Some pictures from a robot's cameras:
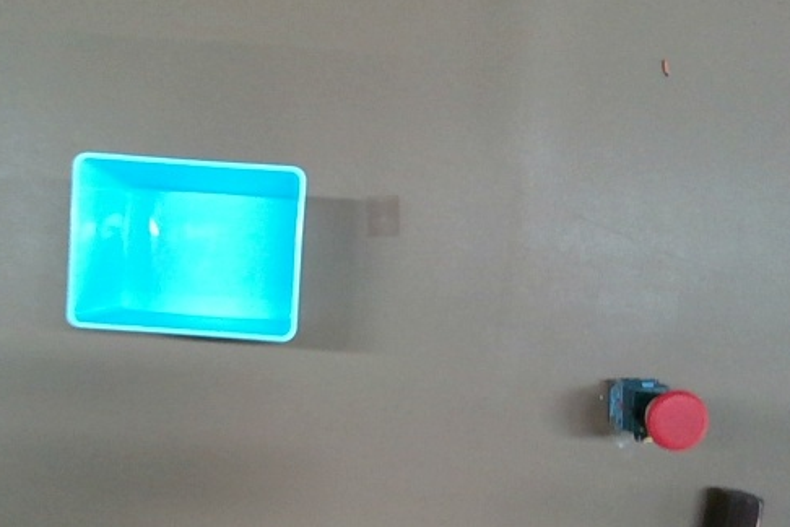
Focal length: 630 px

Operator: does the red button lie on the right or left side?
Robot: Right.
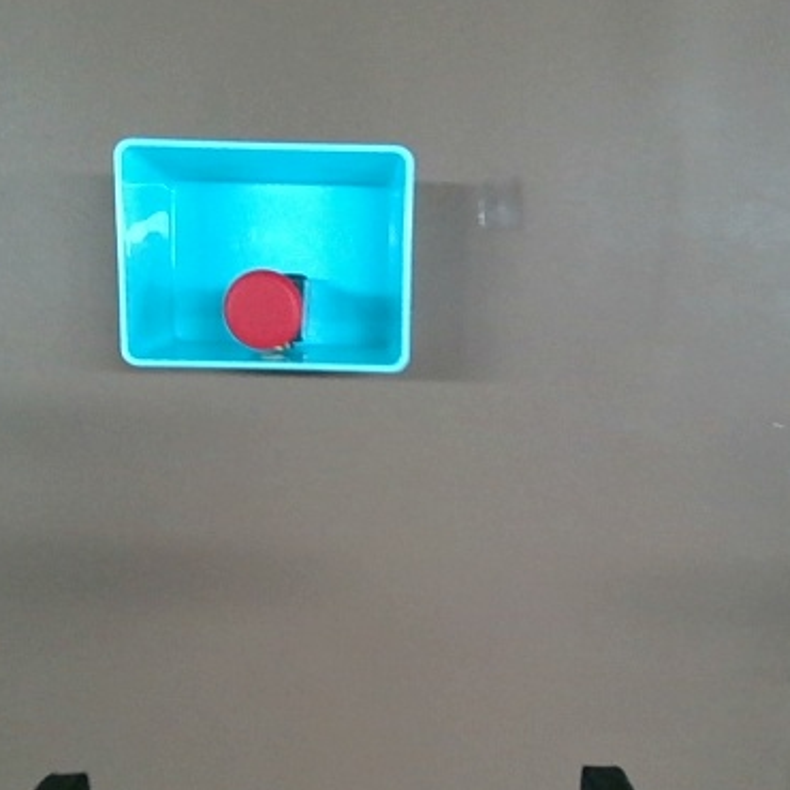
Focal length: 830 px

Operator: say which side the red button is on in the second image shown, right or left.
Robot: Left.
